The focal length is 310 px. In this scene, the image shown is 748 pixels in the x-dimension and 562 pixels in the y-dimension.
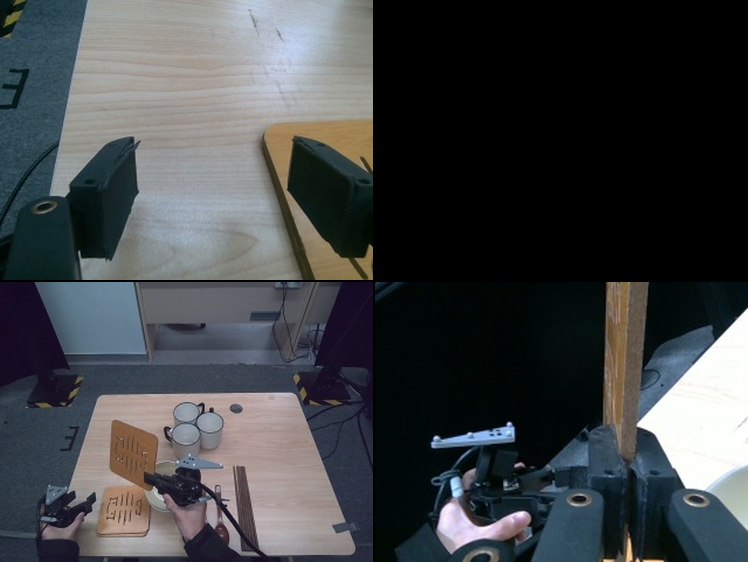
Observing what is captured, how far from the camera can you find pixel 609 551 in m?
0.082

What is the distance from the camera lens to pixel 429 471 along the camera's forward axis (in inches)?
46.44

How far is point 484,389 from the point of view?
3.949ft

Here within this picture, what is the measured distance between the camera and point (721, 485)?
153 millimetres

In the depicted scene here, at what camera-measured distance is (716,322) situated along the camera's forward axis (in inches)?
57.01

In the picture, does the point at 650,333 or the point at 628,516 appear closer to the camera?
the point at 628,516

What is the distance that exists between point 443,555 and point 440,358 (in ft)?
3.103

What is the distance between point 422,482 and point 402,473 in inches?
2.90

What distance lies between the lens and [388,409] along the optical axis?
107.8cm

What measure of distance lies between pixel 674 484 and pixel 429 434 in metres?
1.190

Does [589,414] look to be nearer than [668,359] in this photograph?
Yes

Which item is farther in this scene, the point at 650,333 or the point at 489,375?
the point at 650,333

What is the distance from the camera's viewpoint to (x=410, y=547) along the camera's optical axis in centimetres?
29.8

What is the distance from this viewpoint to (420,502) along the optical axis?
1.190m

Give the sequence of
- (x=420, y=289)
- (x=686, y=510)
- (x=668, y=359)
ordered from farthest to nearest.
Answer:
1. (x=668, y=359)
2. (x=420, y=289)
3. (x=686, y=510)

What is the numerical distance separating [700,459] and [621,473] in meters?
0.288

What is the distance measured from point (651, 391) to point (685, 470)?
1.380m

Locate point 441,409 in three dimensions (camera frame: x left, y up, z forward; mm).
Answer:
(427, 45, 1153)

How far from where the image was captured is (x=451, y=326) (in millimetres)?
1103

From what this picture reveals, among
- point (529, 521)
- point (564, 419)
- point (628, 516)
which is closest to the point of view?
point (628, 516)

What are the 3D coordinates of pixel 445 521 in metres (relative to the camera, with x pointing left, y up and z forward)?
(0.110, -0.096, 0.303)

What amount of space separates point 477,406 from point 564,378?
385mm

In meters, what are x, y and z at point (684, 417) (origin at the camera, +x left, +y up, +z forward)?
(-0.167, 0.006, 0.400)
